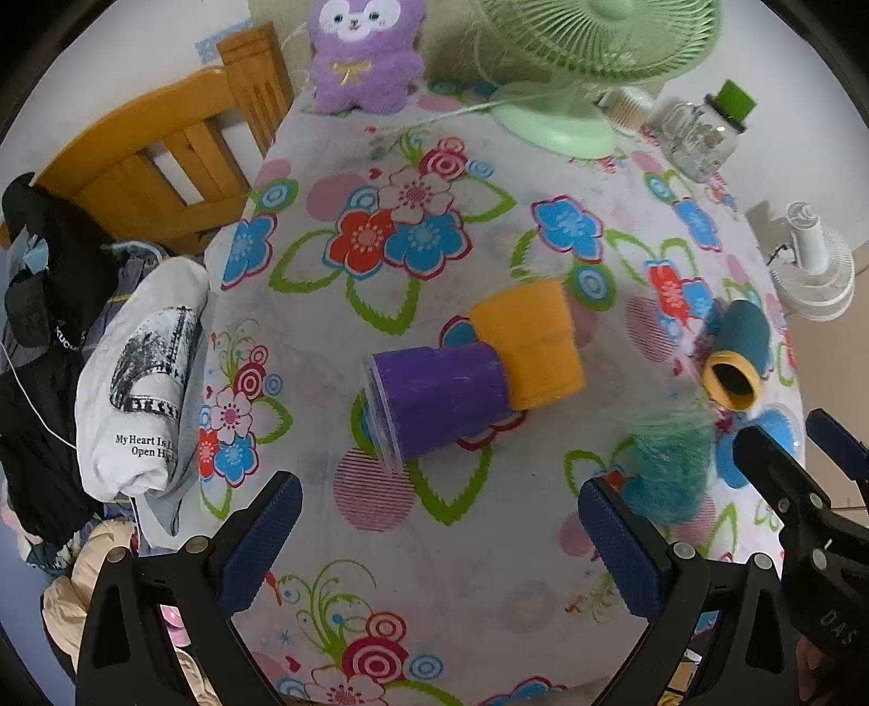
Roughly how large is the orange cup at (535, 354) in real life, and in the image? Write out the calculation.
Actual size ≈ 7.1 cm
Opposite edges: (510, 288), (554, 400)
Size in the image = √((554 - 510)² + (400 - 288)²) = 120 px
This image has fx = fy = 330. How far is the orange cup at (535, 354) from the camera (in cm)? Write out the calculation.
Distance = focal length · actual size / size in the image = 330 · 7.1 / 120 = 19.5 cm
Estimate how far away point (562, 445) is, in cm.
23.3
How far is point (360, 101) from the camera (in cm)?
28.9
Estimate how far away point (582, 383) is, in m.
0.202
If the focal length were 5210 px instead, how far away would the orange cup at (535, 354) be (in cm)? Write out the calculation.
Distance = focal length · actual size / size in the image = 5210 · 7.1 / 120 = 308.3 cm
